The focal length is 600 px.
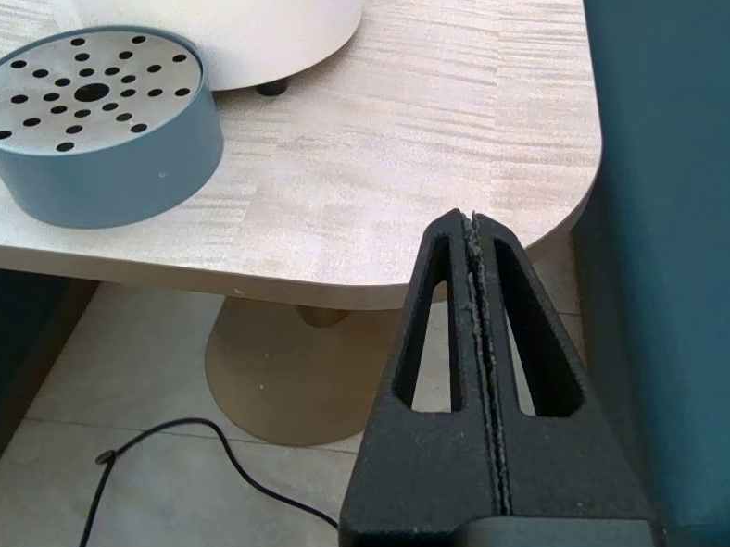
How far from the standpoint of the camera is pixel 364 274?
0.30 m

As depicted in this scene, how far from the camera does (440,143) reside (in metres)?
0.36

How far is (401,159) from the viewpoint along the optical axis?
1.170 ft

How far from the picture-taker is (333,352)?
3.640 feet

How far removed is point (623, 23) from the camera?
104.6 cm

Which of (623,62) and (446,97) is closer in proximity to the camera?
(446,97)

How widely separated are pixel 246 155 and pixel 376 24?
0.17 metres

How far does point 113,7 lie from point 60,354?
3.115ft

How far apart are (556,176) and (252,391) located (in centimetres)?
83.2

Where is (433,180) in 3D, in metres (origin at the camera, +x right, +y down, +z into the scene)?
(0.039, -0.054, 0.344)

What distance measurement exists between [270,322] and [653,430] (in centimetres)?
73.5

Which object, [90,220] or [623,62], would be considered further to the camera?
[623,62]

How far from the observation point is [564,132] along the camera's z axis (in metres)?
0.37

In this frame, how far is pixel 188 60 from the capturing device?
1.118ft

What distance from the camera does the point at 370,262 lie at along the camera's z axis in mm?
307

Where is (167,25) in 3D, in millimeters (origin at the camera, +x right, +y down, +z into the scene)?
(-116, -146, 355)

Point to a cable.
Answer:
(219, 431)

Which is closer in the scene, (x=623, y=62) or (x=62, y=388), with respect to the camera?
(x=623, y=62)
